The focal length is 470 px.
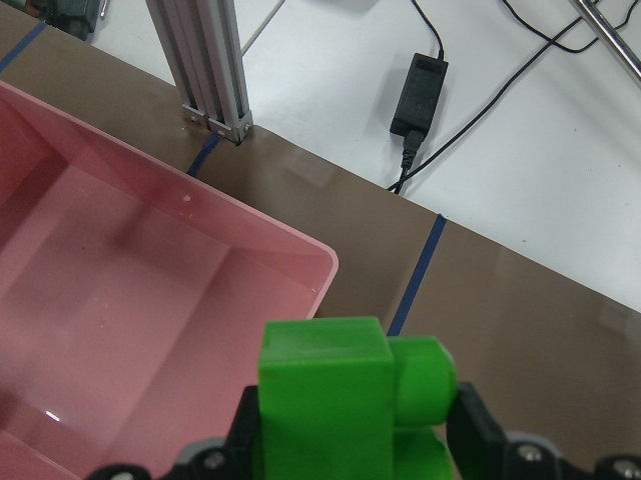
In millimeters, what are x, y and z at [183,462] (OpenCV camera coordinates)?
(-32, 52, 108)

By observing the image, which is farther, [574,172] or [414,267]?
[574,172]

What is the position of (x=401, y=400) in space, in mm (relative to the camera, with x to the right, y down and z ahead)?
(23, 48, 139)

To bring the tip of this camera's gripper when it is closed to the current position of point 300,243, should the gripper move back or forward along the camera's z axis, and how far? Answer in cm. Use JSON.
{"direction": "forward", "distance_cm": 18.0}

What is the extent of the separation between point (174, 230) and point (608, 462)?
39.4 cm

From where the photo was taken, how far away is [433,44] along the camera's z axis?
0.630 meters

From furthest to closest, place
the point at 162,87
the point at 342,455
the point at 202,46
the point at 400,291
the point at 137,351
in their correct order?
1. the point at 162,87
2. the point at 400,291
3. the point at 137,351
4. the point at 202,46
5. the point at 342,455

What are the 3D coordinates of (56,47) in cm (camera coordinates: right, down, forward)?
(-28.9, -21.0, 50.4)

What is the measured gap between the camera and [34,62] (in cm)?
49.6

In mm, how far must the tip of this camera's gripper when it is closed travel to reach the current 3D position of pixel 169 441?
275

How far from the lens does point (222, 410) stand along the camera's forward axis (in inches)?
15.17

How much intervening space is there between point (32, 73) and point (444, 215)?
1.562 feet

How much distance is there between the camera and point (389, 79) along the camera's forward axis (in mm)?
607

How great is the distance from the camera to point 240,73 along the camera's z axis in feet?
1.320

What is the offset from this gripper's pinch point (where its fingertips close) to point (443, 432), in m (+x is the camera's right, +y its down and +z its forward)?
(0.056, 0.051, 0.103)

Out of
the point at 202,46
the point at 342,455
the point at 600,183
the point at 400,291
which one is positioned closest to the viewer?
the point at 342,455

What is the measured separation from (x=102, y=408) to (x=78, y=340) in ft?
0.203

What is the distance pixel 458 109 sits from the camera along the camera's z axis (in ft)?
1.954

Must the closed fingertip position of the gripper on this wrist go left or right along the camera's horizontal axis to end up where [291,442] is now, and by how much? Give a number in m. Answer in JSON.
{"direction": "left", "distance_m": 0.021}

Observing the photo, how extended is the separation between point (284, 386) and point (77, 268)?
1.168 feet

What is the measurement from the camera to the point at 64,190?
44.4 centimetres

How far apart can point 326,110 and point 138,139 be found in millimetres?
230

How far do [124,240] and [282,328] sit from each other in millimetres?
326

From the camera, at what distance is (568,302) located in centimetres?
43.5

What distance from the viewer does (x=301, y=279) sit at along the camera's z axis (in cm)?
41.2

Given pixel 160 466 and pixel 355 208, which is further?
pixel 355 208

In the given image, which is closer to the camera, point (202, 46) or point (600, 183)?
point (202, 46)
